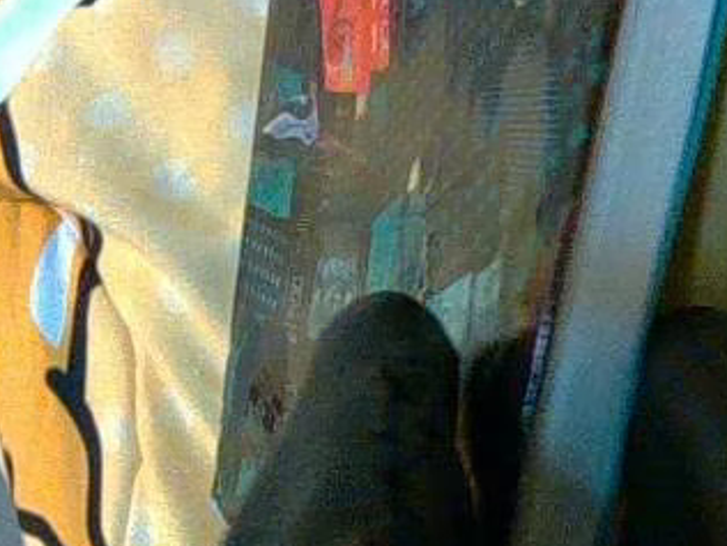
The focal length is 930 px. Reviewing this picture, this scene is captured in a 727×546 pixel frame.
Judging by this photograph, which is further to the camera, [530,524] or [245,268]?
[245,268]

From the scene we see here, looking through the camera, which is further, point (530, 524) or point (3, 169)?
point (3, 169)

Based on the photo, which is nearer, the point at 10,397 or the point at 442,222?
the point at 442,222

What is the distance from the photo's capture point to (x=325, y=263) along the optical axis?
16.3 centimetres

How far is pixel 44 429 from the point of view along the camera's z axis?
0.25 metres

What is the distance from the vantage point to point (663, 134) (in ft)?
0.28

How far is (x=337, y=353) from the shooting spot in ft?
0.28

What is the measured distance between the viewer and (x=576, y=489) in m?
0.08

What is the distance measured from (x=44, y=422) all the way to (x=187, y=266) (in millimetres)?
65

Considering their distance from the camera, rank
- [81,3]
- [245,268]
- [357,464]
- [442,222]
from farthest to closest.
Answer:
[81,3]
[245,268]
[442,222]
[357,464]

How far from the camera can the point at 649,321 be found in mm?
85

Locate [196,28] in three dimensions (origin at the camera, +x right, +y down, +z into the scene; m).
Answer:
(-0.038, -0.056, 0.218)

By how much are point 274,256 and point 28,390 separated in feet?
0.33

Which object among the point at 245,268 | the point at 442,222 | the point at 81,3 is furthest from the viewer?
the point at 81,3

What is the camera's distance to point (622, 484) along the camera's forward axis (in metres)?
0.08

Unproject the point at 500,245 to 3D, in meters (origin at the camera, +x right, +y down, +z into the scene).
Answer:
(0.015, -0.003, 0.100)

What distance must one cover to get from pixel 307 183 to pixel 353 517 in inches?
4.55

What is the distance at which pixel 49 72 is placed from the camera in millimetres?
244

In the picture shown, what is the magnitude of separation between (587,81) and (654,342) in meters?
0.03

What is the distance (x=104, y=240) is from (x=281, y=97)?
7.2 centimetres

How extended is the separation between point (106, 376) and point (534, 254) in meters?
0.17

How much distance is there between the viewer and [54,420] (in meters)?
0.24

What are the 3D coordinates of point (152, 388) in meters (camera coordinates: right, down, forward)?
(-0.049, 0.027, 0.226)
